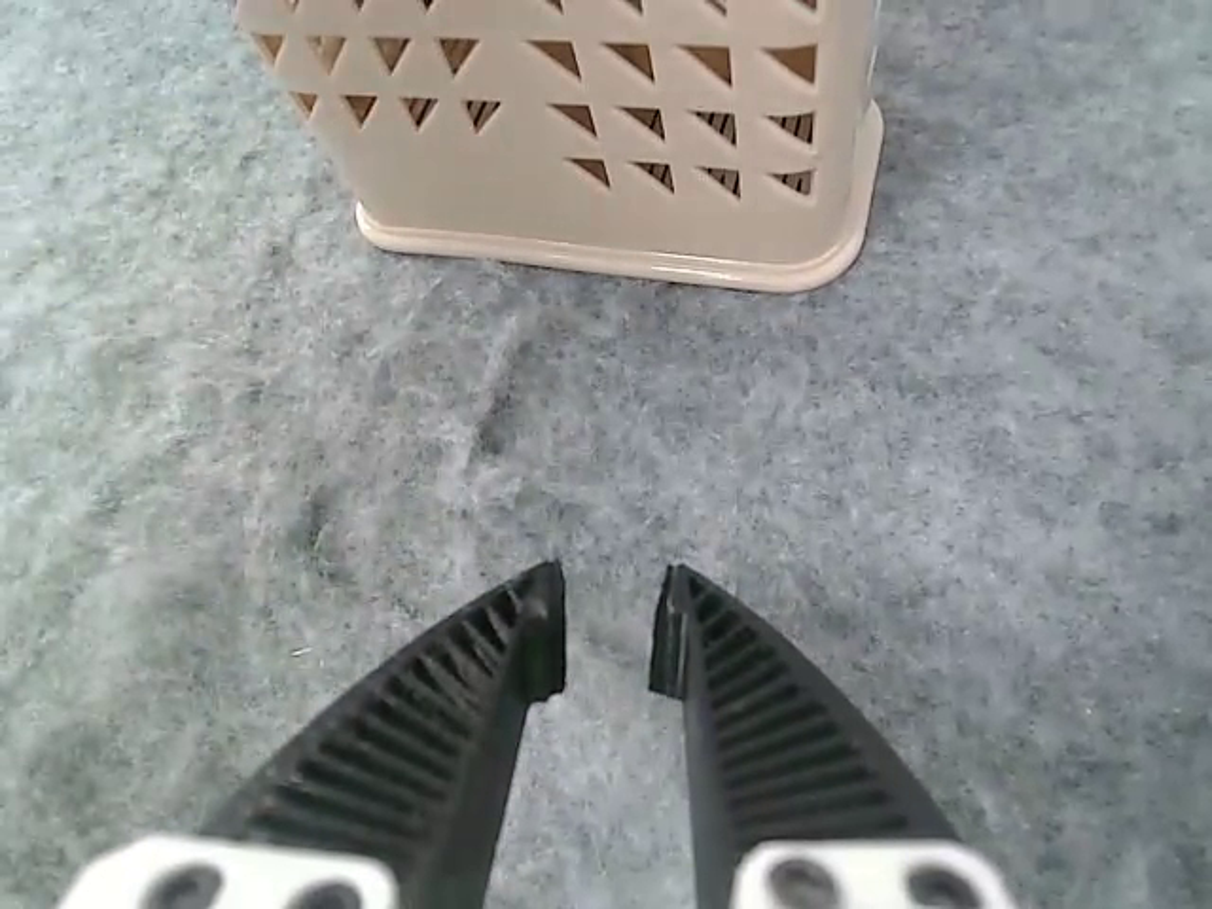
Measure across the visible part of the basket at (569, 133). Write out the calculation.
Real size ≈ 14.2 cm
Opposite edges: (326, 145), (879, 145)
Size in pixels = 879 − 326 = 553 px
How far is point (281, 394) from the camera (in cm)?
22.4
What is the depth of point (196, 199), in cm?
26.5
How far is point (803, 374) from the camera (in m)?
0.200
